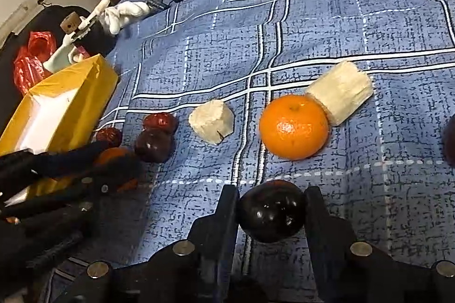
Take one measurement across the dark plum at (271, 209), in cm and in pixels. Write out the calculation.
Physical size: about 2.5 cm
Edge pixels: (271, 180), (271, 243)
Size in pixels = 243 - 180 = 63 px
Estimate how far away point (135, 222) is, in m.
0.17
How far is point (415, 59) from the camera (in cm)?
17.5
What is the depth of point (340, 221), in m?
0.09
